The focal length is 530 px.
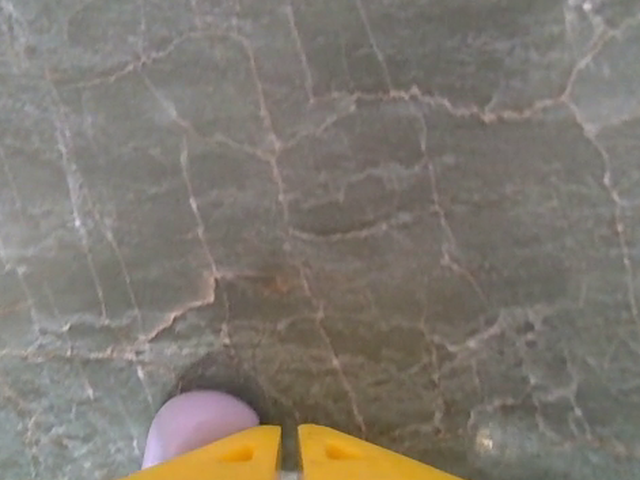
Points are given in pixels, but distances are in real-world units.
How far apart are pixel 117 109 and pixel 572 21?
0.215 ft

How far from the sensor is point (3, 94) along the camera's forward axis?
0.276ft

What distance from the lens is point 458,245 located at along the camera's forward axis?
7.9cm

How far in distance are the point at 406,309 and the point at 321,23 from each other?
44 millimetres

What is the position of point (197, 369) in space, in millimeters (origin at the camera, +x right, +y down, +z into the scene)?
(-22, 23, 93)

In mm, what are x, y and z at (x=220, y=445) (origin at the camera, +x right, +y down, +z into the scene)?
(-15, 31, 79)

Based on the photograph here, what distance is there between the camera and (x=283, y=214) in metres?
0.08

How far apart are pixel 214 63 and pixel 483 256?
0.159 ft

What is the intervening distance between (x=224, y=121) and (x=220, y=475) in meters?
0.05

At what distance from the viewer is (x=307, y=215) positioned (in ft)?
0.27

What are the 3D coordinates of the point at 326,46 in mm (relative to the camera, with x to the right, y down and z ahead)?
(1, -27, 75)

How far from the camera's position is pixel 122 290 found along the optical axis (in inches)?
3.57

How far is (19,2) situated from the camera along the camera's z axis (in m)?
0.08

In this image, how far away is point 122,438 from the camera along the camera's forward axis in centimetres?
10.0

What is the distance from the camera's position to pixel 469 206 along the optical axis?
78 mm

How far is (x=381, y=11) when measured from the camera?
72mm

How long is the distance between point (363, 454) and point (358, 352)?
1.6 centimetres

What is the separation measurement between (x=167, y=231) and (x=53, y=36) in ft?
0.12
